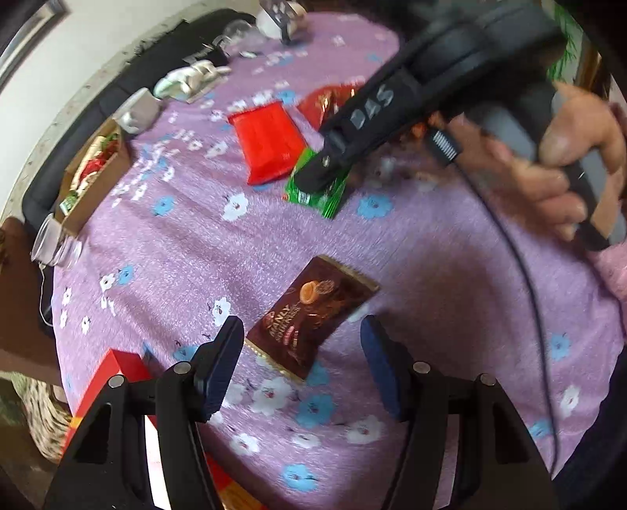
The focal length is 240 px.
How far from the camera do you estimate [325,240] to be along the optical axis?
0.159 meters

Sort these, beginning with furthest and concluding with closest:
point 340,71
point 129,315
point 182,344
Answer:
point 340,71
point 129,315
point 182,344

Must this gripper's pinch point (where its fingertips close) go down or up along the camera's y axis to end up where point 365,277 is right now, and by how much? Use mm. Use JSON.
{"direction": "up", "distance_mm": 23}

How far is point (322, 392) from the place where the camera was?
12.0 centimetres

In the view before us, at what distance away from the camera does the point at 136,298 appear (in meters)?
0.178

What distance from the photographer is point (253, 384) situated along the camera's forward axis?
0.130m

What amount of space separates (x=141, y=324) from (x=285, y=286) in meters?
0.129

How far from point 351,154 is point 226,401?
149mm

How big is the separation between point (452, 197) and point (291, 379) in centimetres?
16.3

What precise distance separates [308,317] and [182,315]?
0.325ft

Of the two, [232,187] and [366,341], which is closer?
[366,341]

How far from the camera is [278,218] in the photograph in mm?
175

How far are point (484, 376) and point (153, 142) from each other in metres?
0.420

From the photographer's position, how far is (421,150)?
0.169m

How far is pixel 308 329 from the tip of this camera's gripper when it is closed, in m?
0.008

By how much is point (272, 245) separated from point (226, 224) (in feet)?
0.152

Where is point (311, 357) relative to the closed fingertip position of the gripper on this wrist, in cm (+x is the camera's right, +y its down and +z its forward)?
(0.6, 2.1, -0.4)

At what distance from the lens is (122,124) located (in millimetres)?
293

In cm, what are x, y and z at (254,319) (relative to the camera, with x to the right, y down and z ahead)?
(-3.0, 3.9, 14.7)

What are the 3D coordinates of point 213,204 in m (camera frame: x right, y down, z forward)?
(-0.076, -0.045, 0.196)

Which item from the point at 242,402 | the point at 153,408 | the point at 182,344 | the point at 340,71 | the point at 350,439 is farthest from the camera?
the point at 340,71

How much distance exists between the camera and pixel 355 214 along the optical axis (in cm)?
16.1

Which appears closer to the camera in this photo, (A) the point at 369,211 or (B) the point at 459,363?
(B) the point at 459,363

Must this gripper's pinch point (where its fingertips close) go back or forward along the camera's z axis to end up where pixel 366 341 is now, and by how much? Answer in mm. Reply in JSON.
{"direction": "back", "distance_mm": 25}

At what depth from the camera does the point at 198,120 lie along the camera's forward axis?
0.887ft

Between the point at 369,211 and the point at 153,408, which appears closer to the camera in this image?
the point at 153,408

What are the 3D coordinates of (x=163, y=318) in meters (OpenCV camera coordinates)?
(-0.107, 0.048, 0.163)
